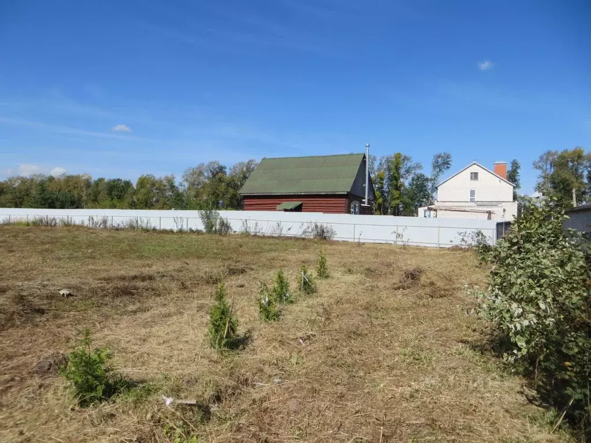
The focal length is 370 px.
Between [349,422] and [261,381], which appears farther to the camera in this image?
[261,381]

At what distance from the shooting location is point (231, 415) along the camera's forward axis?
3.21 meters

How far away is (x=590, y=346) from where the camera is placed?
274 cm

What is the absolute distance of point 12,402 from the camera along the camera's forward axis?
3.21 meters

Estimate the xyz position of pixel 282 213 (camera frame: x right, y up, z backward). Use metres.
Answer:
(-0.83, 0.50, -23.61)

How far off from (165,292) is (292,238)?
14.8 metres

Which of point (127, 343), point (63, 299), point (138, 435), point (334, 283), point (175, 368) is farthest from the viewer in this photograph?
point (334, 283)

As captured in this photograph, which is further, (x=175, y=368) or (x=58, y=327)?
(x=58, y=327)

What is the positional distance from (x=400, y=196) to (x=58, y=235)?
137ft

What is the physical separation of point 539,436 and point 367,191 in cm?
2846

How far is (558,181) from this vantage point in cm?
5256

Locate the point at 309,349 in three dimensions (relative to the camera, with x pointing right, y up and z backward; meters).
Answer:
(0.18, -1.66, -4.81)

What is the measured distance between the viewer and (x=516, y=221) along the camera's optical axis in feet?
14.7

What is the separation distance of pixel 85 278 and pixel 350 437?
789cm

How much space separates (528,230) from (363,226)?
57.2 ft

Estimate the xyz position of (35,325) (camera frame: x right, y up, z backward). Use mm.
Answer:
(-3790, -1518, -5414)

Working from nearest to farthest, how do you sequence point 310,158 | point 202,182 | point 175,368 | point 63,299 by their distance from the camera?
1. point 175,368
2. point 63,299
3. point 310,158
4. point 202,182

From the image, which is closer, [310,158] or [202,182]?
[310,158]

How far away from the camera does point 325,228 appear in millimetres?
22438

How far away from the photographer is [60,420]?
2.99m

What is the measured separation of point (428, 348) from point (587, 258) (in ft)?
7.05

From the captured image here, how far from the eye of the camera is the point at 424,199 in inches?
2287

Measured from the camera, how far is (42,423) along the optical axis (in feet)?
9.68
